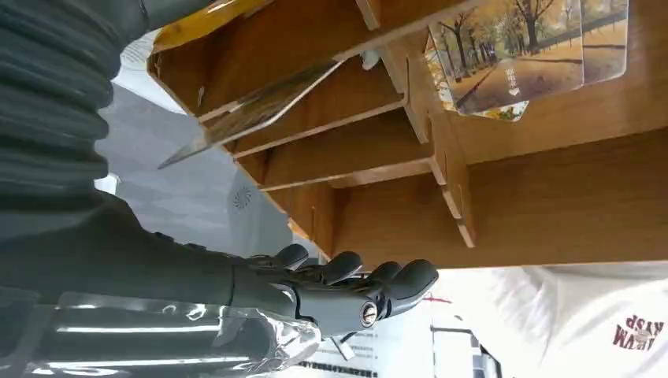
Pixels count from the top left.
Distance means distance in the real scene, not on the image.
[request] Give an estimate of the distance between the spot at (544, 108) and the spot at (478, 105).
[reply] 0.032 m
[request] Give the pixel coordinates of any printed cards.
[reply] (528, 55)
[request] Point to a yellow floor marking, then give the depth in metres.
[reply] This photo doesn't show any yellow floor marking.
